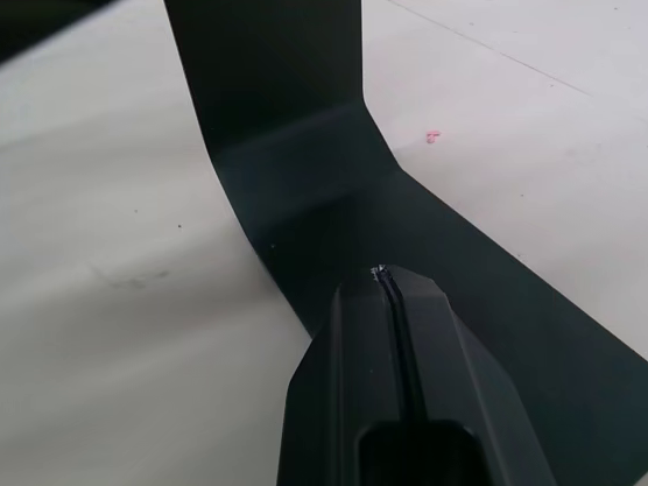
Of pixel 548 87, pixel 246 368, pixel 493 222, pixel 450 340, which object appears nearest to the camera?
pixel 450 340

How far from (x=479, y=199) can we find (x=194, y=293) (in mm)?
82

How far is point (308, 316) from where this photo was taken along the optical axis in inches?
4.15

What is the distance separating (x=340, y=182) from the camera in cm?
13.5

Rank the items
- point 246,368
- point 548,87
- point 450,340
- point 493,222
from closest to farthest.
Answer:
point 450,340 → point 246,368 → point 493,222 → point 548,87

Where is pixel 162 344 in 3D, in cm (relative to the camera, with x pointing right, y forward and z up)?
(-3.6, 10.3, -2.3)

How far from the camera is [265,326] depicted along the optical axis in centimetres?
10.5

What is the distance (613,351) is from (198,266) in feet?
0.324

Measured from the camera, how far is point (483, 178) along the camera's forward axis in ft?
0.445

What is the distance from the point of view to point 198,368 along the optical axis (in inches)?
3.83

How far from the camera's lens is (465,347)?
0.068m

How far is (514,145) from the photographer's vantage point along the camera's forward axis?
0.145 metres

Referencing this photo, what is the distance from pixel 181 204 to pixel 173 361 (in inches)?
2.02

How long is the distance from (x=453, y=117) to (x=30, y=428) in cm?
14.7

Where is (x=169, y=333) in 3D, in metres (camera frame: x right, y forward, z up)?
(-0.035, 0.105, -0.021)

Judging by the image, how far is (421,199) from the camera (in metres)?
0.132

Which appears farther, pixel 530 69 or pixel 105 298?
pixel 530 69

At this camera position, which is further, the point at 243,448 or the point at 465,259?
the point at 465,259

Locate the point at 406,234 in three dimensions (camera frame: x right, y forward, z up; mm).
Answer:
(22, 125, 2)

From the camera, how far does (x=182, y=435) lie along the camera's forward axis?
0.086 meters

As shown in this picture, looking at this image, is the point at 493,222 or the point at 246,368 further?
the point at 493,222

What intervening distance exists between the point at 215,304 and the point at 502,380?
0.067 meters

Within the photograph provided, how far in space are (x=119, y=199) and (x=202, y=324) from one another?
5.5cm
